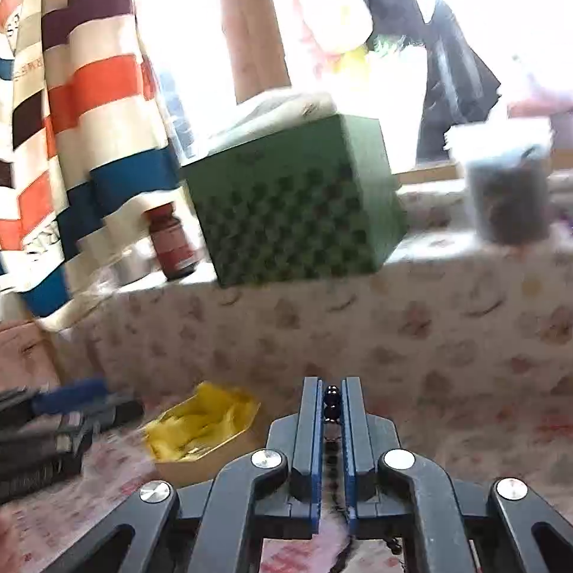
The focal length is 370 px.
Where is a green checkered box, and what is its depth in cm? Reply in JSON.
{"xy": [296, 204], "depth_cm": 29.6}
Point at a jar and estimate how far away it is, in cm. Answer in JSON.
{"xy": [177, 258], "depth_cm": 45.6}
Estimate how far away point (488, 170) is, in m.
0.272
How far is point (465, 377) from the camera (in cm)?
32.8
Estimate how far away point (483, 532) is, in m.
0.060
